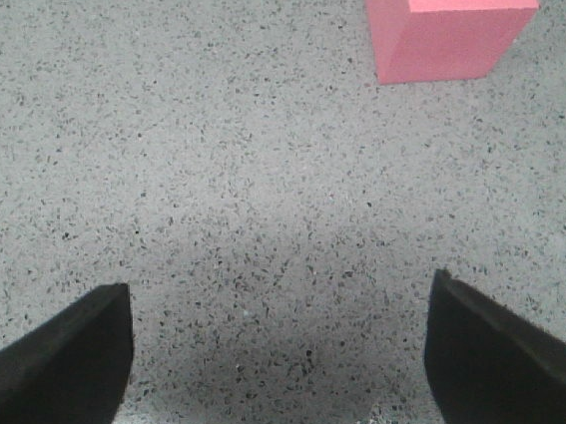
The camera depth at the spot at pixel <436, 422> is 0.217 meters.
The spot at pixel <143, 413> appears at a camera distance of 0.213 meters.
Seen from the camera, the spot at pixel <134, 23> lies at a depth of 0.272 meters.
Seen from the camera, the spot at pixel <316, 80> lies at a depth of 0.266 meters.
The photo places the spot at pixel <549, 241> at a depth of 0.244 meters.
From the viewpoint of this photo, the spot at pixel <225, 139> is 0.253 meters away.
